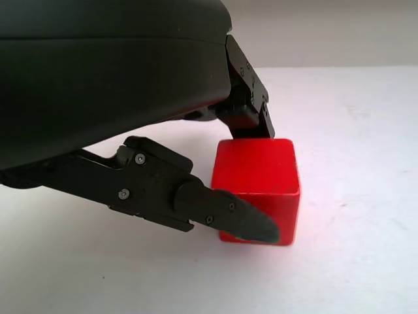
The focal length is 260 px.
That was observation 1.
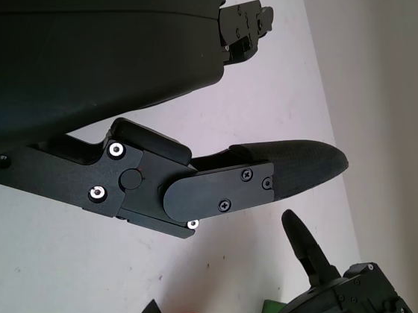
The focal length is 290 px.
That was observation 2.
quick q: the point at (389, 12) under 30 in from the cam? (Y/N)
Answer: Y
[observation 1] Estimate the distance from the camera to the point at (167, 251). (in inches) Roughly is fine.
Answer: 6
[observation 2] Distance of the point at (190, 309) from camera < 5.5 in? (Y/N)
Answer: N
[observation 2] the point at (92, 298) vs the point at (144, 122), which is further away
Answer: point at (144, 122)
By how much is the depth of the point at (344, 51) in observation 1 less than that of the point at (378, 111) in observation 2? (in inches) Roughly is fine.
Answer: 5
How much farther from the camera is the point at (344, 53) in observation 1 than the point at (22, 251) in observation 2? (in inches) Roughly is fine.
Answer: 7
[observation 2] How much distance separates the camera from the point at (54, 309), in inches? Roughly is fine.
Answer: 5
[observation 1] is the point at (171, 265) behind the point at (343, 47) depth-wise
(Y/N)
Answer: N
